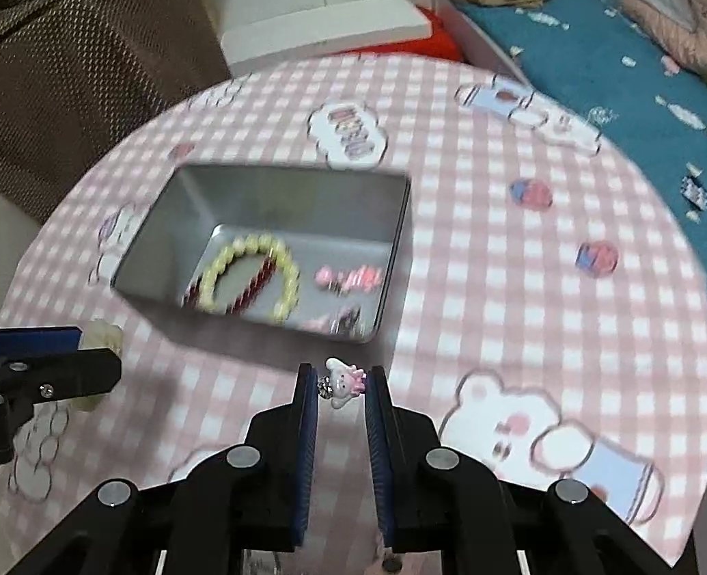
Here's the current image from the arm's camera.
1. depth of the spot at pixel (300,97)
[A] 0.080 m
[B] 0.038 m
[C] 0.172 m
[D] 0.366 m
D
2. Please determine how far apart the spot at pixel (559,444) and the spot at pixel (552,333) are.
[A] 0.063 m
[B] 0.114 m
A
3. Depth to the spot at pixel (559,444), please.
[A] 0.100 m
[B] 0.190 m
B
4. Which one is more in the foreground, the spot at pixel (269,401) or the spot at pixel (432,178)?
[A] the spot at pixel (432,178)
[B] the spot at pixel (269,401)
B
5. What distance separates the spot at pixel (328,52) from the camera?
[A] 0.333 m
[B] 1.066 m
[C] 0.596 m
B
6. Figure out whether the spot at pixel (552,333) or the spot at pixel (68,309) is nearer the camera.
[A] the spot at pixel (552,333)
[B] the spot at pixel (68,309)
A
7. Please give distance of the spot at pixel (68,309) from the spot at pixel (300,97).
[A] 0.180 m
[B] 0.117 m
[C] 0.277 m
C
